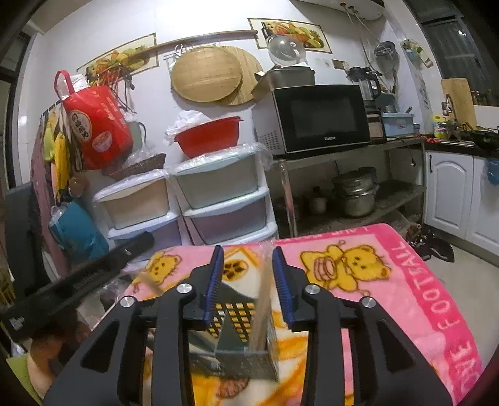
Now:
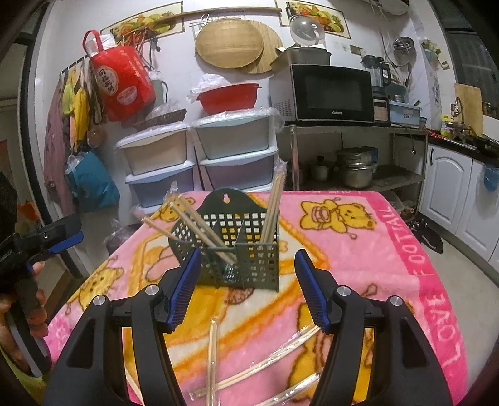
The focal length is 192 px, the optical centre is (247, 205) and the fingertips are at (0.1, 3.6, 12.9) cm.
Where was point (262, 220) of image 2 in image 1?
[250, 310]
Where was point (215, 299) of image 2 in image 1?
[205, 392]
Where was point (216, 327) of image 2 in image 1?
out of view
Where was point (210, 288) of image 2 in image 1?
[199, 377]
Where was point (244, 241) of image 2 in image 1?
[228, 345]
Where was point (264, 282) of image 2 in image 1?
[259, 375]
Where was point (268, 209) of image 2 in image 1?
[259, 299]
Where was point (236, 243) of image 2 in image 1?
[219, 349]
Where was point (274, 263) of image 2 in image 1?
[270, 356]
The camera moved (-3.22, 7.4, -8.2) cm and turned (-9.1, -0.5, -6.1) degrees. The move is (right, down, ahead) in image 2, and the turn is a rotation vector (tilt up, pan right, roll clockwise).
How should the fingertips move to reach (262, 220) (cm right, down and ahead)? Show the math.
Match in image 1: (250, 310)
Lens distortion: too large to triangulate
Depth by eye ≈ 32.9 cm
Right of the camera = (x - centre x) × depth / focal length = (262 - 247) × 32.9 / 192 = 2.6 cm
Down from the camera = (y - centre y) × depth / focal length = (220 - 205) × 32.9 / 192 = 2.6 cm
From the fingertips = (right, down, depth) - fingertips = (2.6, 2.6, 32.9) - (0.1, 3.6, 12.9) = (2.5, -1.0, 20.0) cm
Would the fingertips close on that exact spot? no
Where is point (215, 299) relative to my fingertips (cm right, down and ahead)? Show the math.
Match in image 1: (205, 392)
Lens distortion: too large to triangulate
Depth by eye ≈ 29.9 cm
Right of the camera ≈ -5.5 cm
Down from the camera ≈ 16.3 cm
From the fingertips = (right, down, depth) - fingertips = (-5.5, 16.3, 29.9) - (0.1, 3.6, 12.9) = (-5.6, 12.7, 17.0) cm
Would the fingertips close on that exact spot? no
